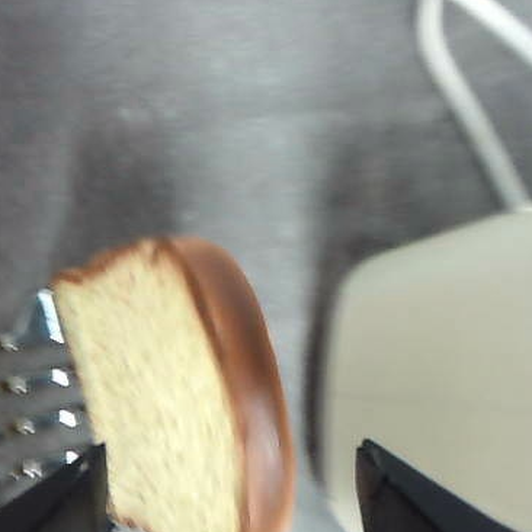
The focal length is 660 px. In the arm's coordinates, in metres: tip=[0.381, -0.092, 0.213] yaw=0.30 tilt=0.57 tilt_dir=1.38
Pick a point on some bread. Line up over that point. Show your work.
Bread: at (179, 404)
Where the gripper would land: (154, 462)
Gap right in the picture ≈ 0.004 m
Gap up in the picture ≈ 0.017 m
Picture right, in the arm's axes = (cos(yaw), sin(yaw)) = (cos(0.30), sin(0.30)) = (0.955, 0.296)
Picture up, in the arm's axes = (-sin(yaw), cos(yaw)) = (-0.296, 0.955)
Move = gap right × picture right + gap up × picture up = 0.004 × (0.955, 0.296) + 0.017 × (-0.296, 0.955) = (-0.001, 0.017) m
New position = tip + move = (0.381, -0.092) + (-0.001, 0.017) = (0.380, -0.075) m
Distance to move = √((-0.001)² + 0.017²) = 0.017 m
Lined up already (within 0.02 m)? 0.017 < 0.02, so yes
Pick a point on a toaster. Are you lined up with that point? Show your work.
Toaster: at (486, 404)
Where the gripper would land: (154, 462)
Gap right in the picture ≈ 0.097 m
Gap up in the picture ≈ 0.017 m
Picture right, in the arm's axes = (cos(yaw), sin(yaw)) = (cos(0.30), sin(0.30)) = (0.955, 0.296)
Picture up, in the arm's axes = (-sin(yaw), cos(yaw)) = (-0.296, 0.955)
Move = gap right × picture right + gap up × picture up = 0.097 × (0.955, 0.296) + 0.017 × (-0.296, 0.955) = (0.088, 0.045) m
New position = tip + move = (0.381, -0.092) + (0.088, 0.045) = (0.469, -0.047) m
Distance to move = √(0.088² + 0.045²) = 0.099 m
Lined up (within 0.02 m)? 0.099 ≥ 0.02, so no
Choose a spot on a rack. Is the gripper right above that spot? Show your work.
Rack: at (21, 410)
Where the gripper would land: (154, 462)
Gap right in the picture ≈ -0.042 m
Gap up in the picture ≈ 0.018 m
Picture right, in the arm's axes = (cos(yaw), sin(yaw)) = (cos(0.30), sin(0.30)) = (0.955, 0.296)
Picture up, in the arm's axes = (-sin(yaw), cos(yaw)) = (-0.296, 0.955)
Move = gap right × picture right + gap up × picture up = -0.042 × (0.955, 0.296) + 0.018 × (-0.296, 0.955) = (-0.045, 0.005) m
New position = tip + move = (0.381, -0.092) + (-0.045, 0.005) = (0.336, -0.087) m
Distance to move = √((-0.045)² + 0.005²) = 0.045 m
Lined up (within 0.02 m)? 0.045 ≥ 0.02, so no
